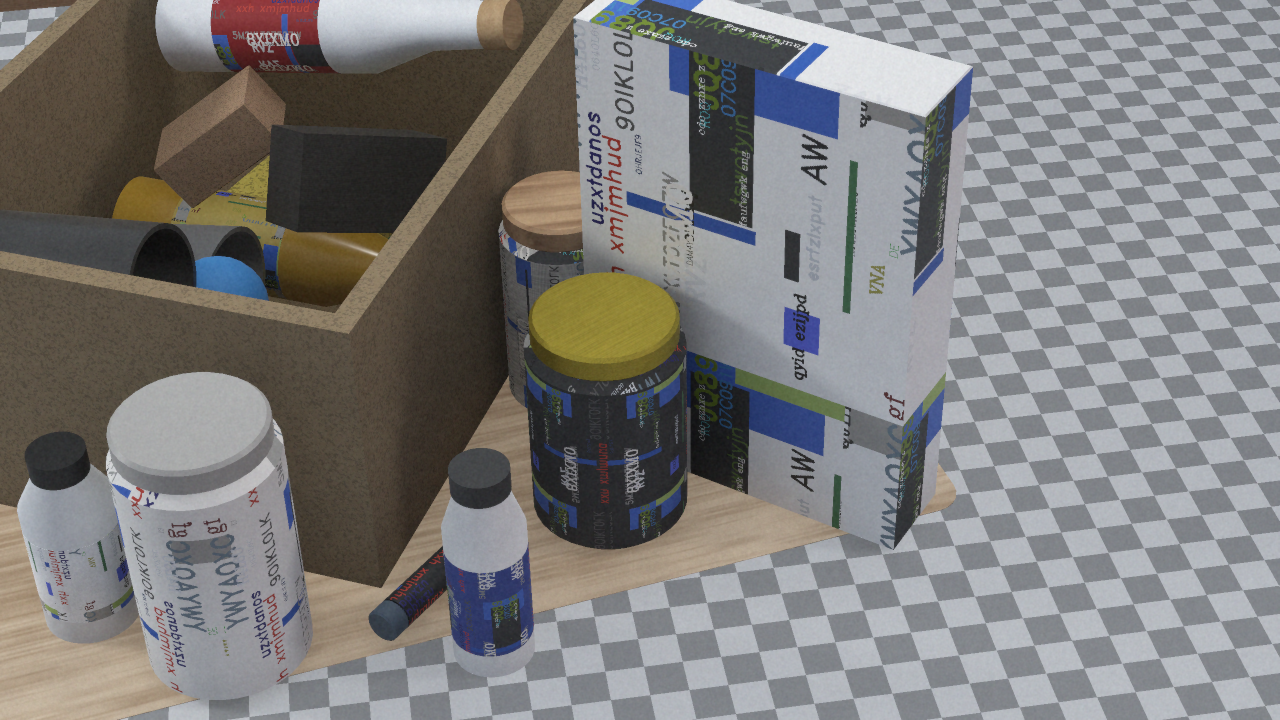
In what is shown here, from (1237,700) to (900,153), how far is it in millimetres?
324

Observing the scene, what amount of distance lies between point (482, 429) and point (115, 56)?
344 mm

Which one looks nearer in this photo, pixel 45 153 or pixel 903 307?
pixel 903 307

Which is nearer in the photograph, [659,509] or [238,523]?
[238,523]

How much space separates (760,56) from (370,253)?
1.169ft

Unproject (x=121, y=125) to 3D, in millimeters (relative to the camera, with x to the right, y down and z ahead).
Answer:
(-330, -149, 1354)

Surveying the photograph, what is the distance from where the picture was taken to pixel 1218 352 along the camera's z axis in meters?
1.282

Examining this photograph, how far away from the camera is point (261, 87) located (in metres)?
1.319

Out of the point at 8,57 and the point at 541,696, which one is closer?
the point at 541,696

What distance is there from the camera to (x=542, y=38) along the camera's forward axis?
1.255 metres

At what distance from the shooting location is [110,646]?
3.618ft

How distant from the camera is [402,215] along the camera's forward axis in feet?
4.192

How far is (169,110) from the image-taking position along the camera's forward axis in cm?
141.0

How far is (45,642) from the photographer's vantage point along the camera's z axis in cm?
110.6

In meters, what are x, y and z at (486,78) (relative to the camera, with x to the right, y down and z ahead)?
(-0.101, -0.185, 1.395)

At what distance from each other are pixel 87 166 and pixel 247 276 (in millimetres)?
199

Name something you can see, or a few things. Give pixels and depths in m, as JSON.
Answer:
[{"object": "jar", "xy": [210, 534], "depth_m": 0.997}, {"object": "box", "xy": [219, 137], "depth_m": 1.289}]

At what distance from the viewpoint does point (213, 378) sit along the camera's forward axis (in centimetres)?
103.1
